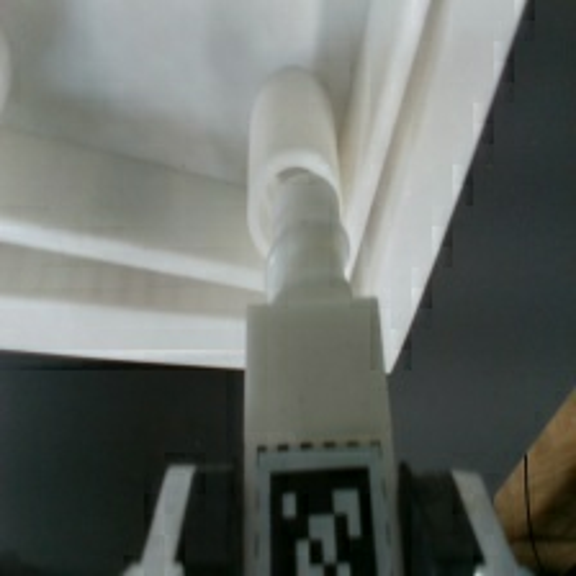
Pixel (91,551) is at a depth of 31 centimeters.
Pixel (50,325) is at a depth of 15 centimeters.
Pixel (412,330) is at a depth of 22 centimeters.
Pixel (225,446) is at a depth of 26 centimeters.
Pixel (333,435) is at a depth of 8 centimeters.
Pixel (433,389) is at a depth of 25 centimeters.
